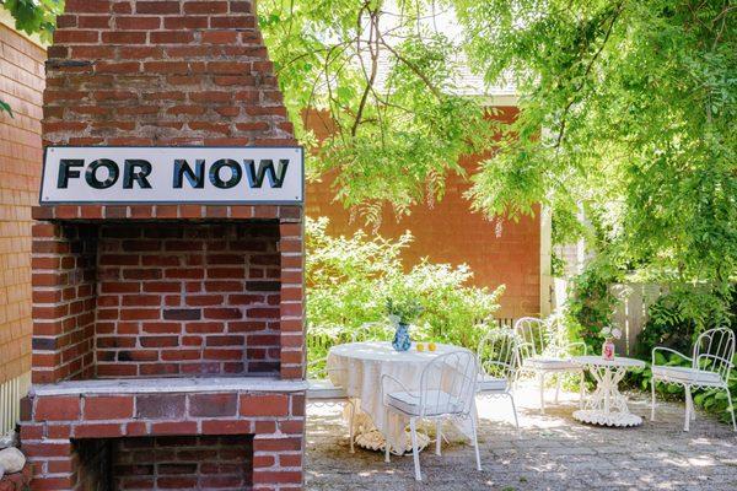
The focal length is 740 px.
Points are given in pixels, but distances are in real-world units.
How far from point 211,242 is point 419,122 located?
3.48 metres

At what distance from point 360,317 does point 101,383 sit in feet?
15.6

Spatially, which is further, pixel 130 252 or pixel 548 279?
pixel 548 279

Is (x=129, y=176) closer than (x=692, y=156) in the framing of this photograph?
Yes

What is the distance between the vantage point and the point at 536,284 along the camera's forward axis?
10.4 meters

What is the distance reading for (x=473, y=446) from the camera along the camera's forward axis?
612 centimetres

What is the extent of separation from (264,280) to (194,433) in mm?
973

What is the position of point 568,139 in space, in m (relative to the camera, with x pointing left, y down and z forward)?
(-1.64, -0.87, 6.12)

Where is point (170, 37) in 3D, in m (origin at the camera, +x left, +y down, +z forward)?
(1.04, -1.10, 3.92)

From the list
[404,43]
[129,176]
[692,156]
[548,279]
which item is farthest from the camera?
[548,279]

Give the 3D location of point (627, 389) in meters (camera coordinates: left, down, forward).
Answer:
(-3.00, 1.68, 8.65)

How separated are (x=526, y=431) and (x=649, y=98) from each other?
3.06 m

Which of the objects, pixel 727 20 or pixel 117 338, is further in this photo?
pixel 727 20

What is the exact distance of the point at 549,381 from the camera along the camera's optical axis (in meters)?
8.80

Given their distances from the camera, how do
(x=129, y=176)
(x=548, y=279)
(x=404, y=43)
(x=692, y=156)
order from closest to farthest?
(x=129, y=176), (x=692, y=156), (x=404, y=43), (x=548, y=279)

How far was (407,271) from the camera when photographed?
10.2 m

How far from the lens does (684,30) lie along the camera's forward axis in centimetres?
565

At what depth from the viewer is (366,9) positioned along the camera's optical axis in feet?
23.2

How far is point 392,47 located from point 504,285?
3.74m

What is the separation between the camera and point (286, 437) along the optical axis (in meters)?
3.80

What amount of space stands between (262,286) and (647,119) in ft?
10.2

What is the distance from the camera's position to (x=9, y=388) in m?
4.72

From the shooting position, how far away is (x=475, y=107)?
692 centimetres
